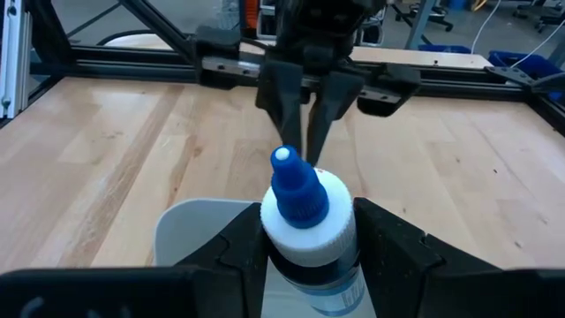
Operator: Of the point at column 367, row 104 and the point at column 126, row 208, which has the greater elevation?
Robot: point at column 367, row 104
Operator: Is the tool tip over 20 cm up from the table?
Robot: nope
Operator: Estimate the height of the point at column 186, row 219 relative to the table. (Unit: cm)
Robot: 7.6
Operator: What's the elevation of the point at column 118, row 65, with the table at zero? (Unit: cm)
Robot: 1.6
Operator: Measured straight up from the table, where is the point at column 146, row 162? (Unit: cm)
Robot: 0.0
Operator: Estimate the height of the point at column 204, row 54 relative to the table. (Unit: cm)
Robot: 12.5
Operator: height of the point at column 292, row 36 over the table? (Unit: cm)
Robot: 13.8
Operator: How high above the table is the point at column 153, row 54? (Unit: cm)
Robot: 2.1
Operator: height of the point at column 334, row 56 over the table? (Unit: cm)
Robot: 12.8
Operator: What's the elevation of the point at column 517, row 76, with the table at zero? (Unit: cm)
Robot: 2.3
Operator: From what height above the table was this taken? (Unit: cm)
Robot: 22.2
